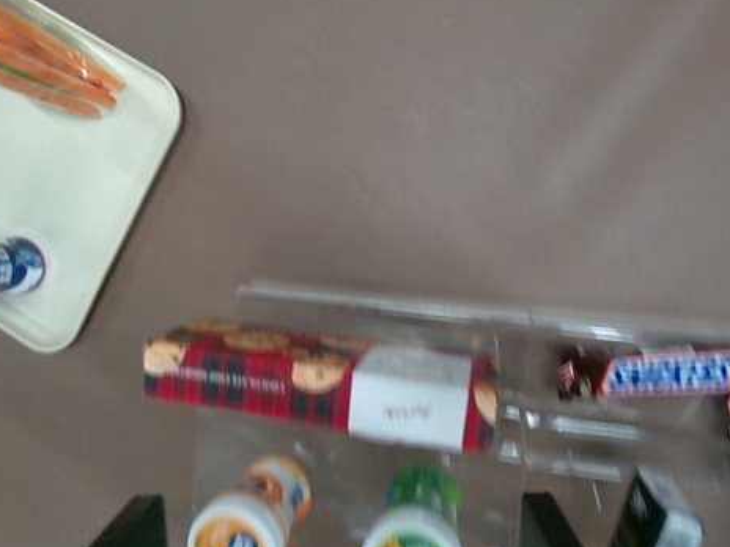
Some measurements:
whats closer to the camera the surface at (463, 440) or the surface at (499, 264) The surface at (463, 440).
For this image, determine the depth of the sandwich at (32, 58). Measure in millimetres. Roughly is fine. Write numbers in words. Four hundred seventy millimetres.
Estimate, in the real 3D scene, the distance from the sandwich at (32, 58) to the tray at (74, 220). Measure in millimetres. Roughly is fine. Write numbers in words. One hundred thirty-four millimetres.
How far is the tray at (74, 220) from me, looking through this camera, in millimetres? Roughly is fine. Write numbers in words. Five hundred thirty-six millimetres.
